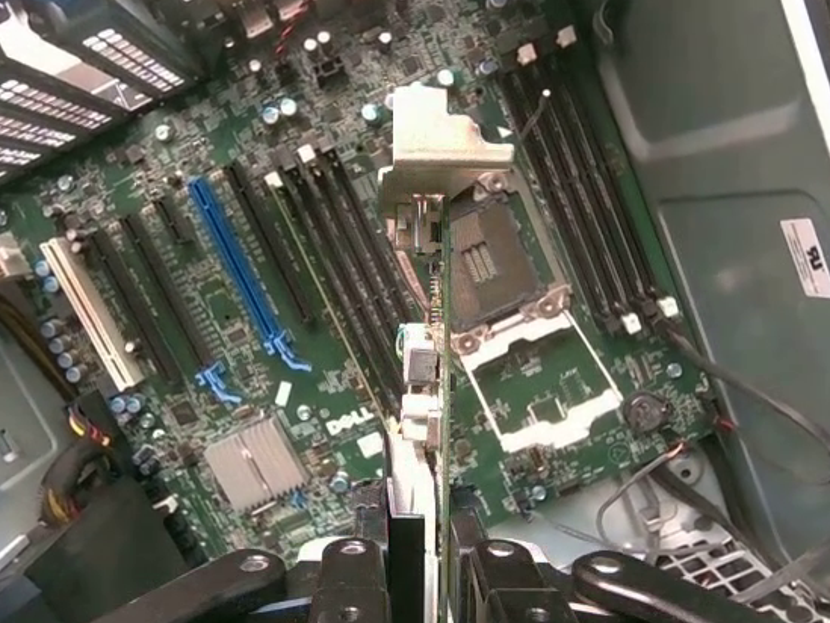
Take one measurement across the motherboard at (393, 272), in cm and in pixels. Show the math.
True size ≈ 30.7 cm
Edge pixels: (107, 400), (630, 167)
Size in pixels = √((630 - 107)² + (400 - 167)²) = 573 px
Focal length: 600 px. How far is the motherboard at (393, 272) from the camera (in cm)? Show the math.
Distance = focal length · true size / size in pixels = 600 · 30.7 / 573 = 32.1 cm
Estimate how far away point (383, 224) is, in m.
0.31
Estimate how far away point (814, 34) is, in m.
0.16
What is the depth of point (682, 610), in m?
0.09
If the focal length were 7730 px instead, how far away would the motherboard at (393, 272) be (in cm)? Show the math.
Distance = focal length · true size / size in pixels = 7730 · 30.7 / 573 = 414.2 cm
